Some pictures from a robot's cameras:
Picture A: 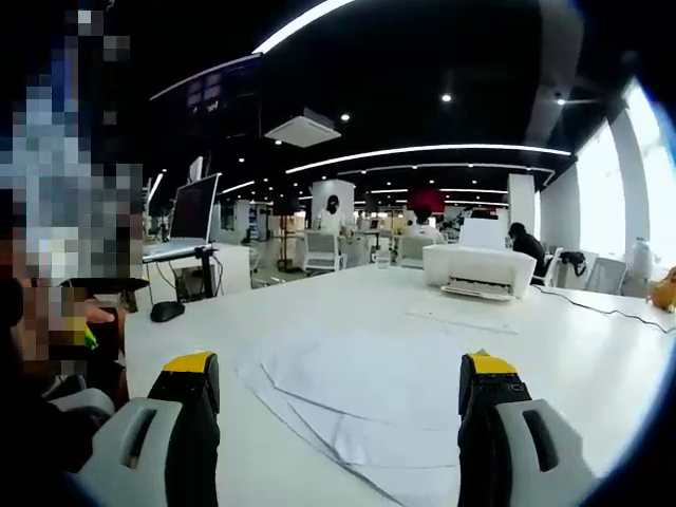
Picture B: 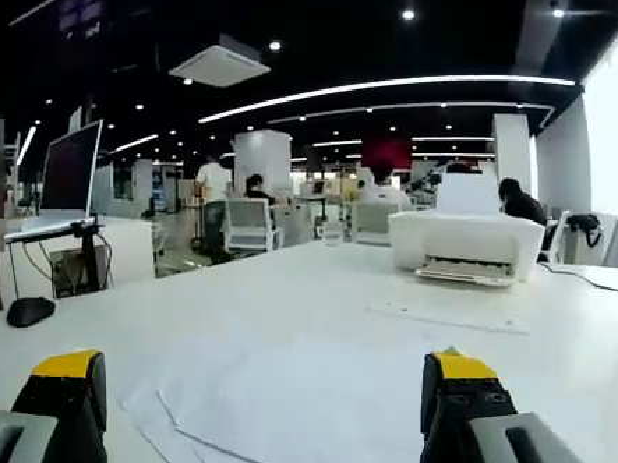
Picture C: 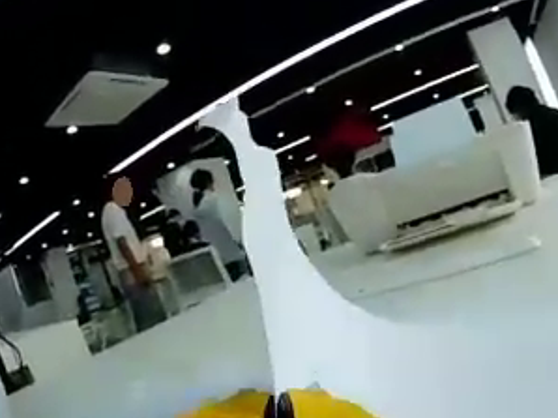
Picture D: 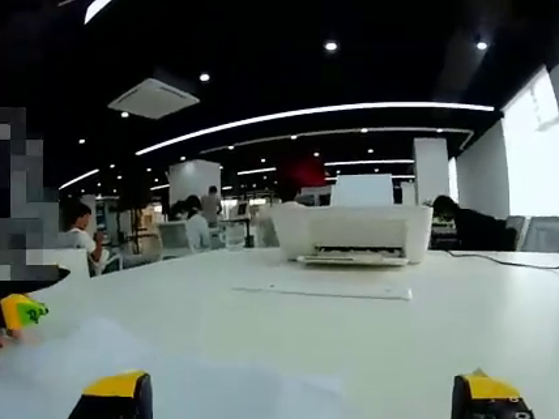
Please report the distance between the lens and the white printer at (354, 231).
70.3 centimeters

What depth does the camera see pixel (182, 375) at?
18.3 centimeters

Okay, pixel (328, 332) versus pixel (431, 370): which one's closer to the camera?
Pixel (431, 370)

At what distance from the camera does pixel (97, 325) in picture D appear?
28.1 centimeters

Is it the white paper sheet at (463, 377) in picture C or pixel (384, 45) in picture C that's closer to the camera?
The white paper sheet at (463, 377) in picture C

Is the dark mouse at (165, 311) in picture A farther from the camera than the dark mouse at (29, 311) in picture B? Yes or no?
Yes

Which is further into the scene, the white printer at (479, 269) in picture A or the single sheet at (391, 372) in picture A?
The white printer

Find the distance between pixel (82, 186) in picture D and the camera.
534.0 centimeters

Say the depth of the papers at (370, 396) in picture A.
23.1 centimeters

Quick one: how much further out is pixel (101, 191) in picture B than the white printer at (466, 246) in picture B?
232.2 centimeters

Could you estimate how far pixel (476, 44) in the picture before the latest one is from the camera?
474.9 centimeters

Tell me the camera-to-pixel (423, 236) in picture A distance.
249.8 centimeters

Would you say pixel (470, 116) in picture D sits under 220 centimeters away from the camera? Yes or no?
No

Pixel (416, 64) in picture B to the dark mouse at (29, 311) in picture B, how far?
447.0 centimeters

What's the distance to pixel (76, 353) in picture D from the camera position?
19.8 centimeters

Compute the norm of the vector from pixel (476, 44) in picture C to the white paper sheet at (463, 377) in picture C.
583.0 centimeters

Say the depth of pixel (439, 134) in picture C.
92.5 centimeters

